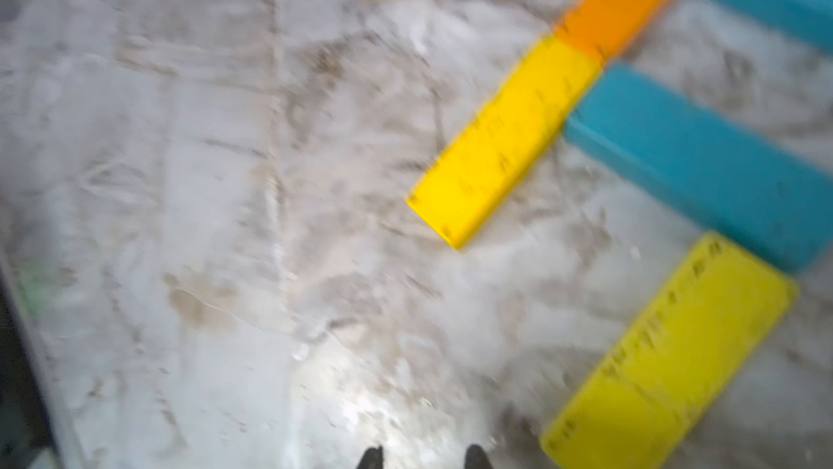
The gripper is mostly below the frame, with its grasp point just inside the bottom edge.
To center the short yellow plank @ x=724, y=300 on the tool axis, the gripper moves 3.8 in to the right and 1.1 in up.
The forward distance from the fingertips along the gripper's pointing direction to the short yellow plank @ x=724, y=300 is 1.4 in.
